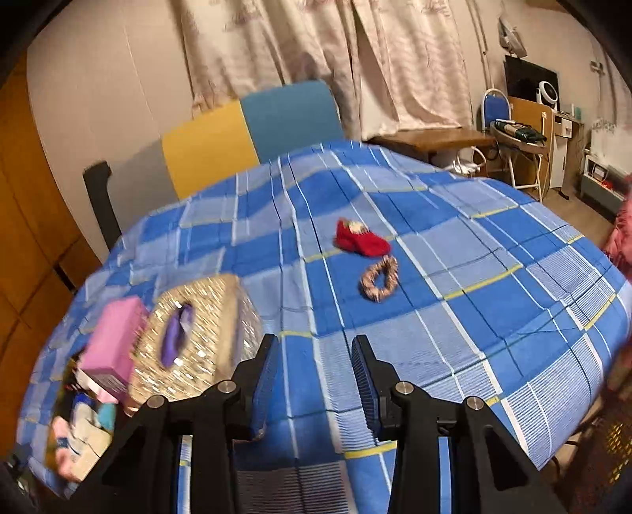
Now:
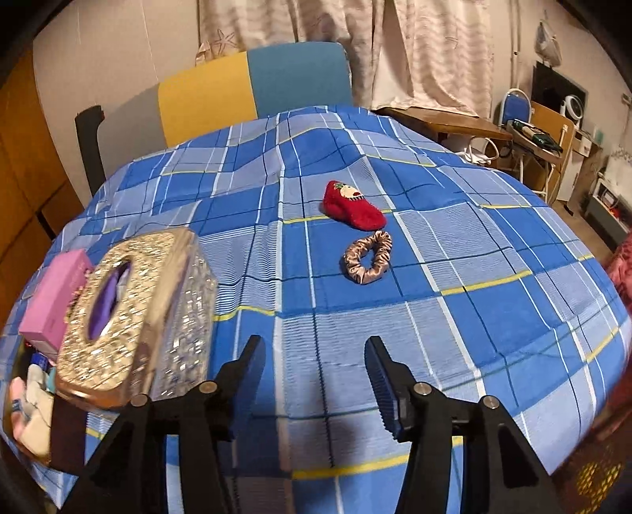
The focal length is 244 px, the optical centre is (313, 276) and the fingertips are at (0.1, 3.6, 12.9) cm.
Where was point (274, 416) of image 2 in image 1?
[322, 411]
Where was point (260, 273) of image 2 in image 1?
[293, 304]
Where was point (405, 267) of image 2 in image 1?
[412, 282]
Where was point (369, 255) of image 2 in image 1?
[381, 278]
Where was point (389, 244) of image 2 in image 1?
[396, 265]
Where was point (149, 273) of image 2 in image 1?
[211, 311]
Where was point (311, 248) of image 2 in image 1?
[332, 278]
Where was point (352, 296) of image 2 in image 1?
[372, 312]
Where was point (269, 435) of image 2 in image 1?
[321, 427]
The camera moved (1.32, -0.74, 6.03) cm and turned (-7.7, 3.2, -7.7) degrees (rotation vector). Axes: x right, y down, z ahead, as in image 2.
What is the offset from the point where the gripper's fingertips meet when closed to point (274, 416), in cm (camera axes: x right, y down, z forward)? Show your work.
Match in image 1: (322, 411)
Lens distortion: noticeable, but triangulation still works here
With the camera's turn undone = (322, 411) rotated by (7.7, -3.2, 7.7) degrees = (293, 370)
Shift in y = 370 − 416 = -46 px
Pixels from centre = 370 − 276 = 94 px
Depth = (focal length × move down − pixels from centre × move ahead) / shift = (244 × (-0.74) − 94 × 6.03) / (-46) = (-180.56 − 566.82) / (-46) = -747.38 / (-46) = 16.2 cm
Right of the camera ≈ -3.0 cm
Down from the camera ≈ 10.6 cm
Offset = (right, down, depth) − fingertips = (-3.0, 10.6, 16.2) − (0.1, 3.6, 12.9) = (-3.1, 7.0, 3.3) cm
Between the fingers? no
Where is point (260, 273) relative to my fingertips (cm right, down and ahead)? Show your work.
Match in image 1: (293, 304)
Lens distortion: small
With the camera's turn undone = (293, 304) rotated by (7.7, -3.2, 7.7) degrees = (278, 267)
Shift in x = 278 − 260 = 18 px
Pixels from centre = 278 − 313 = -35 px
Depth = (focal length × move right − pixels from centre × move ahead) / shift = (244 × 1.32 − (-35) × 6.03) / 18 = (322.08 − (-211.05)) / 18 = 533.13 / 18 = 29.6 cm
Right of the camera ≈ -6.6 cm
Down from the camera ≈ -0.5 cm
Offset = (right, down, depth) − fingertips = (-6.6, -0.5, 29.6) − (0.1, 3.6, 12.9) = (-6.7, -4.1, 16.7) cm
Between the fingers? no
